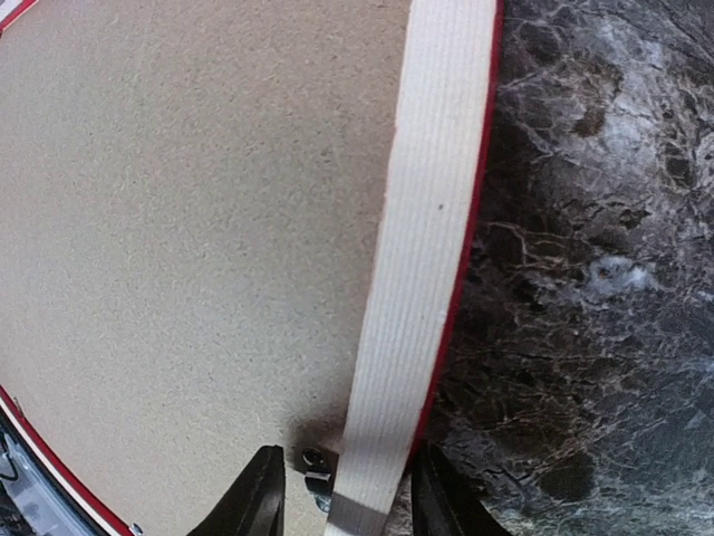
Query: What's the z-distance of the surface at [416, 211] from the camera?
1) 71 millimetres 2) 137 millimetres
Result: 1
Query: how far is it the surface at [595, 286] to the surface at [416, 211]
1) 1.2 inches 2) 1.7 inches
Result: 2
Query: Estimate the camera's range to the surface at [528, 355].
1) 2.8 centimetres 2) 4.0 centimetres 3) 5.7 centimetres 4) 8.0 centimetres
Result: 4
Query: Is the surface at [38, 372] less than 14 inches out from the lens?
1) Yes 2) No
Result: 1
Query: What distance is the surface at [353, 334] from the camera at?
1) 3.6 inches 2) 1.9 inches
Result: 1
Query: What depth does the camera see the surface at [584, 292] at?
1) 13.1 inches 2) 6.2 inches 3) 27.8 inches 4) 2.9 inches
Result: 4
